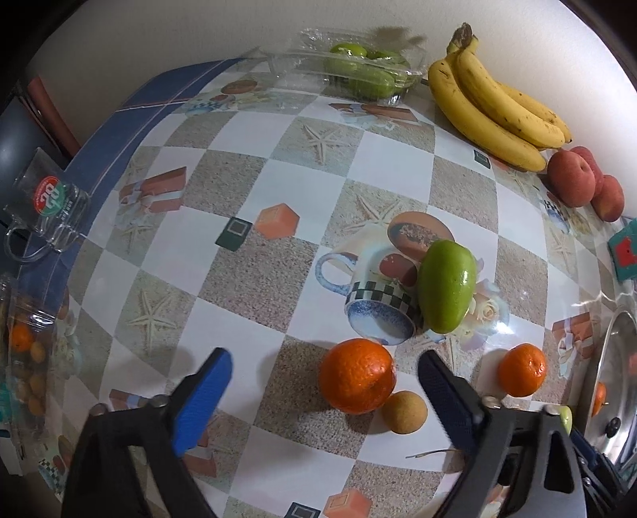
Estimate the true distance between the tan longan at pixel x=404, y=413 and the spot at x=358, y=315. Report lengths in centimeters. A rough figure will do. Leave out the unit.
6
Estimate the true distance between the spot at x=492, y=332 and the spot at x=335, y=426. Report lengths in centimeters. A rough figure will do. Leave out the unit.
13
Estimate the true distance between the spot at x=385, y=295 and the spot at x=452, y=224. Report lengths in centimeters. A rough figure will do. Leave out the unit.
8
